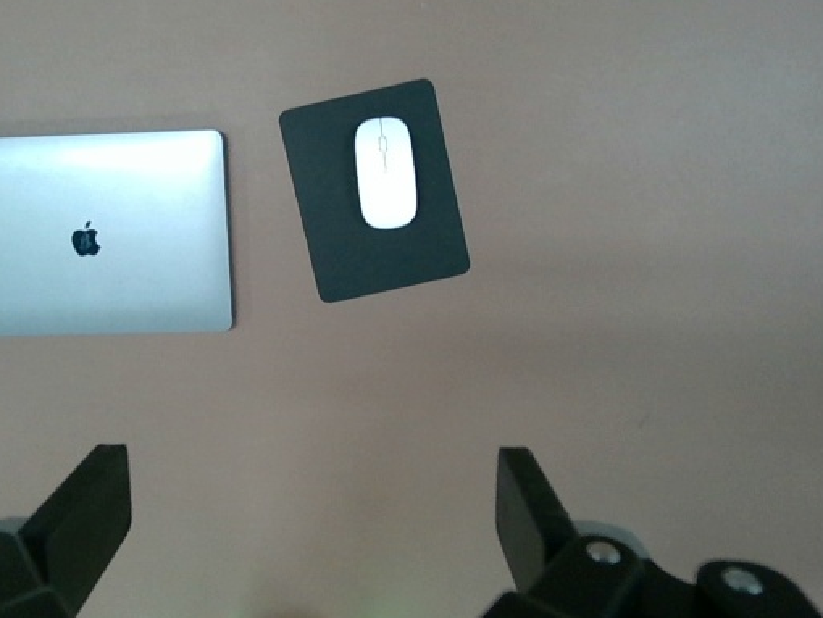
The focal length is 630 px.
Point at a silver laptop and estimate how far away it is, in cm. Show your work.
Position in the image: (79, 234)
Edge pixels: (80, 136), (87, 333)
Size in the image = sqrt((87 - 80)^2 + (333 - 136)^2) = 197 px
Physical size: about 21.0 cm
Distance from the camera = focal length * physical size / size in the image = 630 * 21.0 / 197 = 67.2 cm
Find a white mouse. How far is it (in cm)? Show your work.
Position in the image: (384, 158)
Edge pixels: (381, 118), (391, 228)
Size in the image = sqrt((391 - 381)^2 + (228 - 118)^2) = 110 px
Physical size: about 11.3 cm
Distance from the camera = focal length * physical size / size in the image = 630 * 11.3 / 110 = 64.7 cm
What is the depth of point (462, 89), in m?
0.647
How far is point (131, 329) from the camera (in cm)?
67.2
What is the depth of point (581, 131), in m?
0.650
